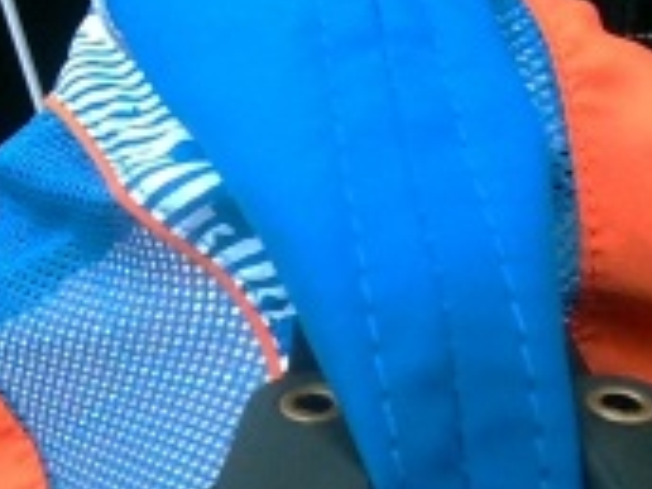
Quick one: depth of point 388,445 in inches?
2.8 in or so.

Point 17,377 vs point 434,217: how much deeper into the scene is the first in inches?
My estimate is 1.9 in.

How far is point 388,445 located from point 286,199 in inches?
Best guess: 1.0 in.

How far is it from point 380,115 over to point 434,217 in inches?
Just about 0.5 in.

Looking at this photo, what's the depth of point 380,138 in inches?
3.1 in.

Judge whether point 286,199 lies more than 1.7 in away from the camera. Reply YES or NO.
YES.

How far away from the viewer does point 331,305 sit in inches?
2.9 in.

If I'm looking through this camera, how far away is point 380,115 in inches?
About 3.1 in.

